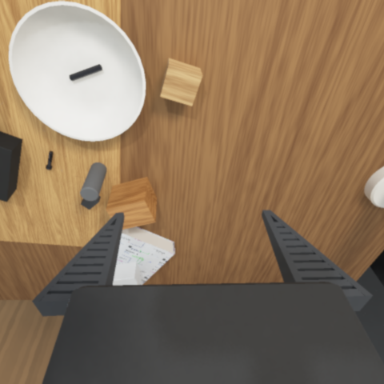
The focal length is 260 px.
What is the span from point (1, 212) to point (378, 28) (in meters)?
0.628

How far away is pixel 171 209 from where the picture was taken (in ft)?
1.568

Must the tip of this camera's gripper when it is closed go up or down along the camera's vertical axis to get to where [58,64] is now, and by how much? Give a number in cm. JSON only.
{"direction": "up", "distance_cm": 16.9}

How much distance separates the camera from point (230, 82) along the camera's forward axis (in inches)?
13.43

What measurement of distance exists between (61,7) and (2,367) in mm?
786

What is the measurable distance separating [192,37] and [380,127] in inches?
12.02

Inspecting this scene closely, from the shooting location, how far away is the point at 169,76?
0.299 meters

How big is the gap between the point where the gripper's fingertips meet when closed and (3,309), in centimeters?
83.7

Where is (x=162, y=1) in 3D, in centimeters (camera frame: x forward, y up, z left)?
(28.0, 20.8, 3.2)

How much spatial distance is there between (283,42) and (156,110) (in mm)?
176

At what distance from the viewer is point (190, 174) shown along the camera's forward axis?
431mm

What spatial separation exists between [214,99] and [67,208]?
0.318 meters

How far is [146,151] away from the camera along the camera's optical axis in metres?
0.397

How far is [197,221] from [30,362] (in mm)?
564

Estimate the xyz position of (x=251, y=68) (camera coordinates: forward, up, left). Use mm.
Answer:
(333, 155, -75)

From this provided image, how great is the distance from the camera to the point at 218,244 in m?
0.551

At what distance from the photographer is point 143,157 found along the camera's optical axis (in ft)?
1.321

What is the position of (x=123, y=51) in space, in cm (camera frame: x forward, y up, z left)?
(29.2, 16.2, 7.9)

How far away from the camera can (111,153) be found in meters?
0.392

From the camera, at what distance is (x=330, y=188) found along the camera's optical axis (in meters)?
0.471

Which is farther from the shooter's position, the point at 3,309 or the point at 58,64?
the point at 3,309
